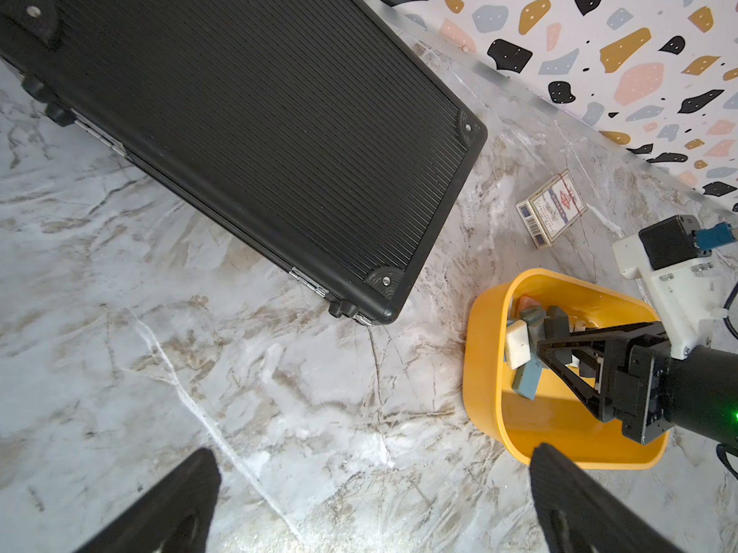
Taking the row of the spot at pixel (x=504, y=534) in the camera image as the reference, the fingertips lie above it.
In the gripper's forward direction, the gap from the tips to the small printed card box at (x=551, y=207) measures 31.2 cm.
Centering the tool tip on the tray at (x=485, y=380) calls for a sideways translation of 9.7 cm right.
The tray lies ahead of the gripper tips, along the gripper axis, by 15.0 cm.
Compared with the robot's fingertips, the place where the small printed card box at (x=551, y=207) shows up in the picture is higher.
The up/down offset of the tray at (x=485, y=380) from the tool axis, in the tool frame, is 11.0 cm down.
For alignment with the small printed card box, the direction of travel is right.
